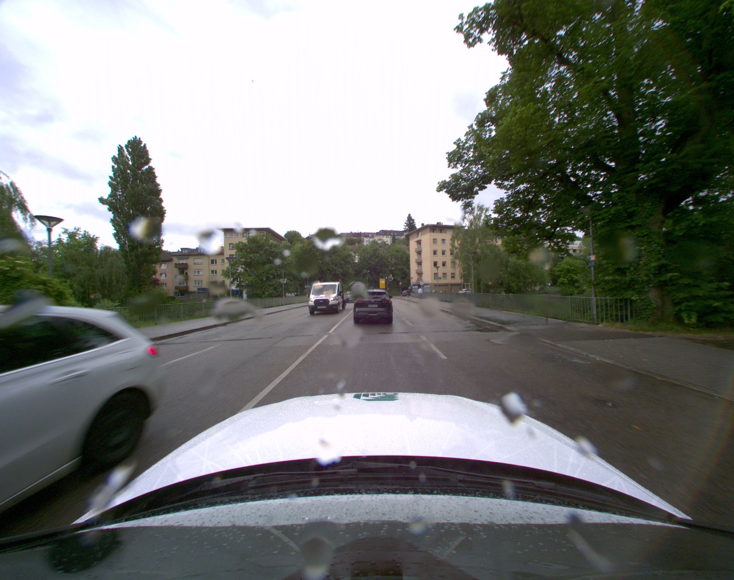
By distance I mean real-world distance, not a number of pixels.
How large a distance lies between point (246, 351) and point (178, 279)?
80.0 metres

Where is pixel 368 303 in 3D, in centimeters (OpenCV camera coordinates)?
(-16, 65, 1197)

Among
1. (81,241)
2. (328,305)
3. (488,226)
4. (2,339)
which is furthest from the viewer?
(81,241)

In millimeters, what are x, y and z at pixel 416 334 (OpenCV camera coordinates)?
(1531, 1553, 9424)

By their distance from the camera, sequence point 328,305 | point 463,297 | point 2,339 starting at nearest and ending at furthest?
point 2,339
point 328,305
point 463,297

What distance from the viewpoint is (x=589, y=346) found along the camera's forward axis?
22.1 feet

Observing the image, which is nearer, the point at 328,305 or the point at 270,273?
the point at 328,305

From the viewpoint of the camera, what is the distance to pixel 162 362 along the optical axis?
3071mm

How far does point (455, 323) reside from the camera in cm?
1226

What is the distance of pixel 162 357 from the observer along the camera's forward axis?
311cm

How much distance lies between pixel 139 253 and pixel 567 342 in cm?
7067

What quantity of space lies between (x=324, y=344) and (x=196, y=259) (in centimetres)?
7870

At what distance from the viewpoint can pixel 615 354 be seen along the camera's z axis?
6.01m

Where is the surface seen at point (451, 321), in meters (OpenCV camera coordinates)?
(3.71, 1.54, 12.91)

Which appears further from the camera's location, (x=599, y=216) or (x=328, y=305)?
(x=328, y=305)

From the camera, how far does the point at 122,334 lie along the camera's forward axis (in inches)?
107

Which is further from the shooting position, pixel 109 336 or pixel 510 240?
pixel 510 240

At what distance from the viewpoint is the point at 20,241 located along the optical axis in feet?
38.5

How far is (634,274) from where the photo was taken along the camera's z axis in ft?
30.3

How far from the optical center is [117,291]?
174ft

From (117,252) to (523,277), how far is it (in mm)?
79674

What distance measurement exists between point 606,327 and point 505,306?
298 inches

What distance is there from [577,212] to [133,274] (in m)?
72.9
